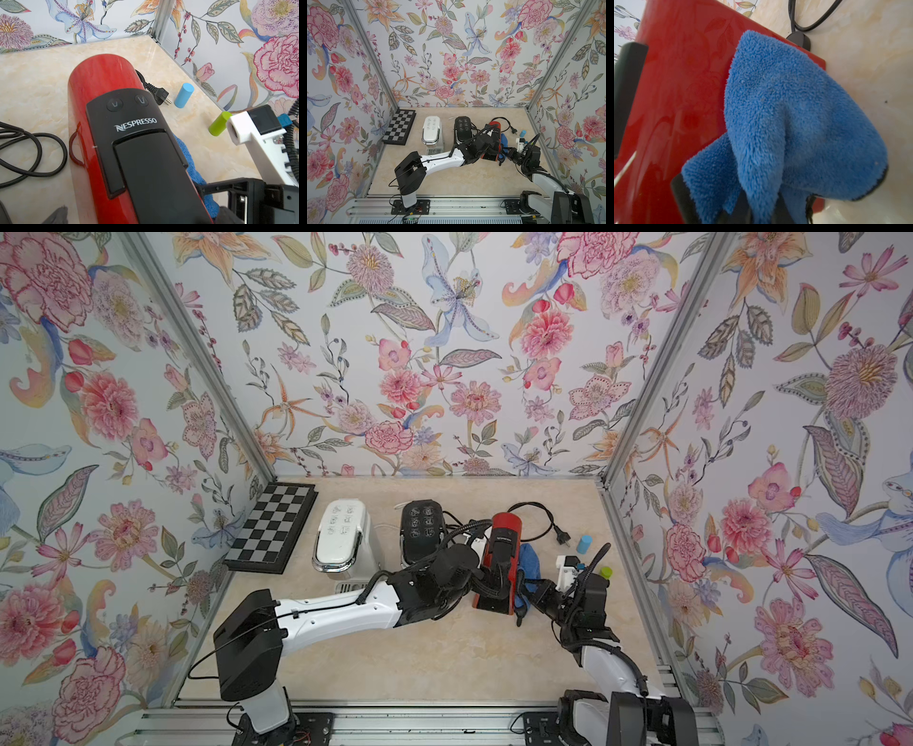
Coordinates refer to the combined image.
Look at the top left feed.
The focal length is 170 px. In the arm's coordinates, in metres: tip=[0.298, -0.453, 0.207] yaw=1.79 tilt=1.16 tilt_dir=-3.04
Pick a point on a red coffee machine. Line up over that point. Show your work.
Red coffee machine: pixel (107, 79)
Where the gripper would land: (142, 217)
Error right in the image ≈ -0.033 m
Error up in the image ≈ 0.099 m
Image right, in the arm's axes = (cos(yaw), sin(yaw)) = (cos(1.79), sin(1.79)) = (-0.217, 0.976)
Image up, in the arm's axes = (-sin(yaw), cos(yaw)) = (-0.976, -0.217)
Move = error right × image right + error up × image up = -0.033 × (-0.217, 0.976) + 0.099 × (-0.976, -0.217) = (-0.089, -0.054) m
New position = tip + move = (0.298, -0.453) + (-0.089, -0.054) = (0.209, -0.507) m
Length of the move = √((-0.089)² + (-0.054)²) = 0.104 m
Lined up before moving (within 0.02 m)? 0.104 ≥ 0.02, so no
